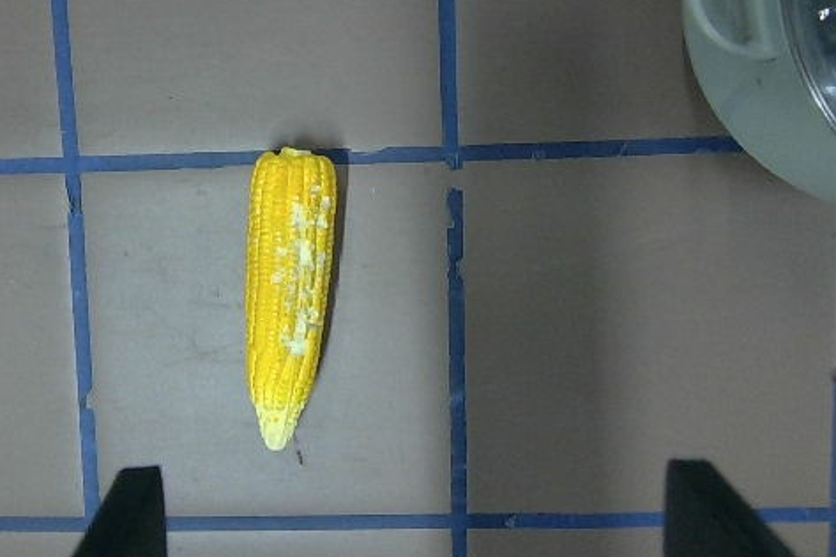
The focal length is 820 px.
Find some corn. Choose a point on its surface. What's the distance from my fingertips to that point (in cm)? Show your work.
Where the fingertips would meet: at (407, 483), depth: about 16.0 cm
Corn: at (290, 294), depth: about 46.8 cm
Ahead = object depth - fingertip depth = 46.8 - 16.0 = 30.8 cm
Right of the fingertips: about -4.3 cm
Down from the fingertips: about 0.3 cm
Distance = sqrt(ahead^2 + right^2 + down^2) = sqrt(30.8^2 + (-4.3)^2 + 0.3^2) = 31.1 cm
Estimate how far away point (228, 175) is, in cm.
51.1
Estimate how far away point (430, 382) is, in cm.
52.0
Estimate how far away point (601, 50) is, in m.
0.49
